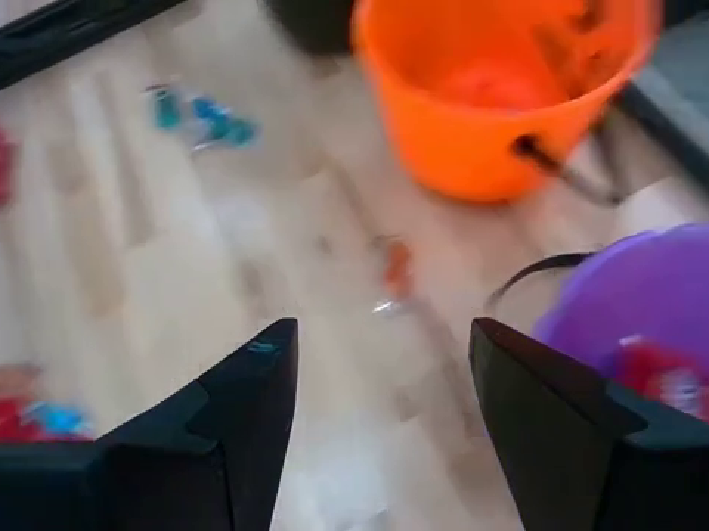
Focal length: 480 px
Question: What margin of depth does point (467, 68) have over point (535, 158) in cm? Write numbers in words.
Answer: Thirteen centimetres

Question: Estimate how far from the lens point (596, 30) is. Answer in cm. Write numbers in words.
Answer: Thirty-four centimetres

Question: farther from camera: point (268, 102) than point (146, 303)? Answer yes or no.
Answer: Yes

